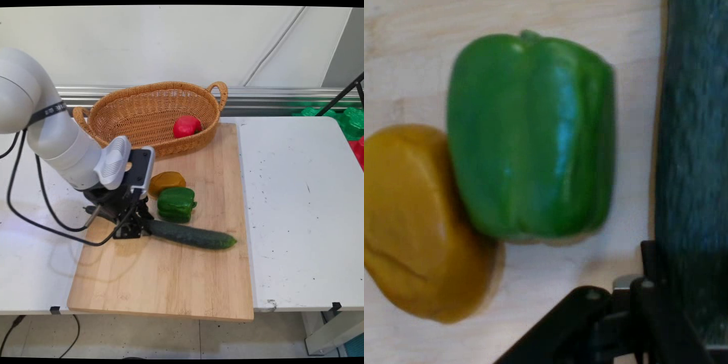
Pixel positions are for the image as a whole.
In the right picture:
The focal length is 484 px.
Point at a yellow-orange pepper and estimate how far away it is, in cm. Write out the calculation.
Location: (410, 225)
Edges: (370, 135), (463, 318)
Size in the image = √((463 − 370)² + (318 − 135)²) = 205 px
Actual size ≈ 8.2 cm
Distance from the camera = focal length × actual size ÷ size in the image = 484 × 8.2 ÷ 205 = 19.4 cm
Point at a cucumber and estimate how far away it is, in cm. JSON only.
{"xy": [704, 169], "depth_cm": 16.9}
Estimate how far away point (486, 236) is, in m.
0.201
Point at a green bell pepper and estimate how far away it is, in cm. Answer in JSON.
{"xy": [534, 136], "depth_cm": 16.7}
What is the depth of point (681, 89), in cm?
17.2
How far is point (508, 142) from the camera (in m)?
0.169
